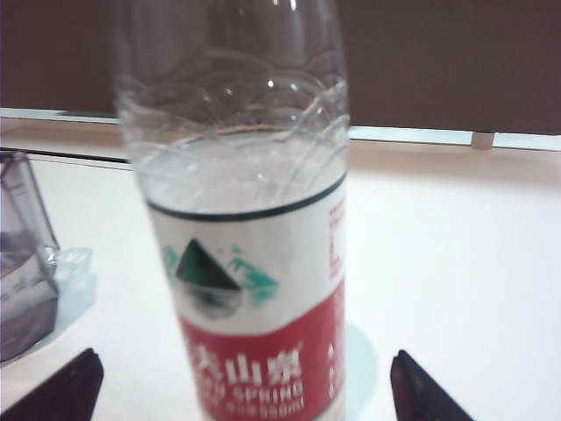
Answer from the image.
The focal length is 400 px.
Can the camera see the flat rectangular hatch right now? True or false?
false
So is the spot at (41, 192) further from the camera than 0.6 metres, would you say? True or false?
false
